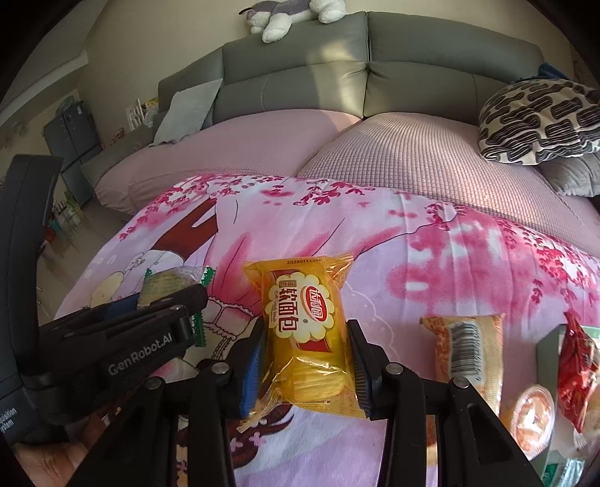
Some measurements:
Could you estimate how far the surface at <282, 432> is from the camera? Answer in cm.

That's 11.6 cm.

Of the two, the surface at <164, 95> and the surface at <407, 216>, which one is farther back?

The surface at <164, 95> is the more distant one.

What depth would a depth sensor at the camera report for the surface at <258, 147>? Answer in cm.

Depth: 49.1 cm.

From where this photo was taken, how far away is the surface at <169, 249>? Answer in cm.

Somewhere near 23.6 cm.

